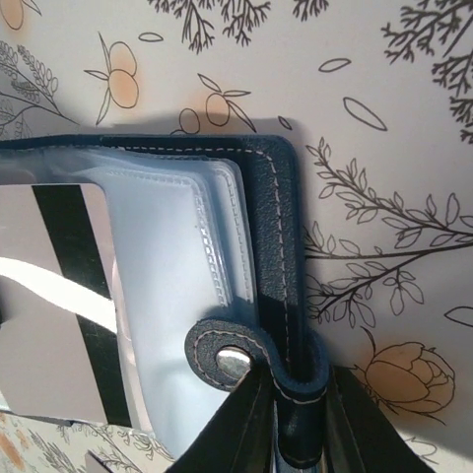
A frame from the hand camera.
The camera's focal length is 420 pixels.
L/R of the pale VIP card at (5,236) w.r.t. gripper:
Left.
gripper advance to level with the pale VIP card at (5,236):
2.9cm.
